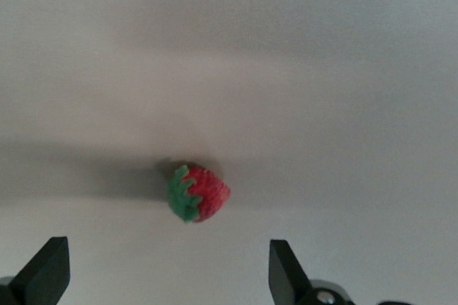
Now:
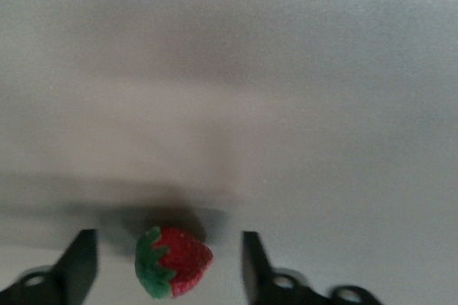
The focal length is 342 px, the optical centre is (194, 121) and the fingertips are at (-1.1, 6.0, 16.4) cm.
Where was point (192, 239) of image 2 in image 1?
[214, 176]
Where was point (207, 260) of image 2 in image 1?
[226, 192]
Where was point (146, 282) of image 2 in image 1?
[177, 208]
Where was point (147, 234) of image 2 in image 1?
[176, 171]
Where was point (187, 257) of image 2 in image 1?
[210, 189]
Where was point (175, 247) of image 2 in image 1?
[201, 180]
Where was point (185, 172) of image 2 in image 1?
[205, 124]
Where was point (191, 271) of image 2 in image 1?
[214, 198]
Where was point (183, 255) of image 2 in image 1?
[207, 186]
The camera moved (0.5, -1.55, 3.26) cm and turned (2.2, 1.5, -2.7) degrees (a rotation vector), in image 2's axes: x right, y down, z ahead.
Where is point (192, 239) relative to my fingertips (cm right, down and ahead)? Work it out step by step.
Same point in image 1: (214, 176)
Lens distortion: small
Without the rotation = (214, 176) rotated by (-2.2, -1.5, 2.7) degrees = (202, 190)
Parallax in y = 190 - 239 = -49 px
Pixels from centre = 190 - 121 = 69 px
Depth = (focal length * move down - pixels from centre * move ahead) / parallax = (342 * (-1.55) - 69 * 3.26) / (-49) = (-530.1 - 224.94) / (-49) = -755.04 / (-49) = 15.4 cm
Right of the camera = (x - centre x) * depth / focal length = (192 - 194) * 15.4 / 342 = -0.1 cm
Down from the camera = (y - centre y) * depth / focal length = (239 - 121) * 15.4 / 342 = 5.3 cm
Offset = (right, down, depth) - fingertips = (-0.1, 5.3, 15.4) - (-1.1, 6.0, 16.4) = (1.0, -0.7, -1.0) cm
Between the fingers? yes
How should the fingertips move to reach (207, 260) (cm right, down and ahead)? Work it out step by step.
Same point in image 1: (226, 192)
Lens distortion: small
Without the rotation = (226, 192) rotated by (-2.2, -1.5, 2.7) degrees = (214, 207)
Parallax in y = 207 - 260 = -53 px
Pixels from centre = 207 - 121 = 86 px
Depth = (focal length * move down - pixels from centre * move ahead) / parallax = (342 * (-1.55) - 86 * 3.26) / (-53) = (-530.1 - 280.36) / (-53) = -810.46 / (-53) = 15.3 cm
Right of the camera = (x - centre x) * depth / focal length = (207 - 194) * 15.3 / 342 = 0.6 cm
Down from the camera = (y - centre y) * depth / focal length = (260 - 121) * 15.3 / 342 = 6.2 cm
Offset = (right, down, depth) - fingertips = (0.6, 6.2, 15.3) - (-1.1, 6.0, 16.4) = (1.7, 0.2, -1.1) cm
Between the fingers? yes
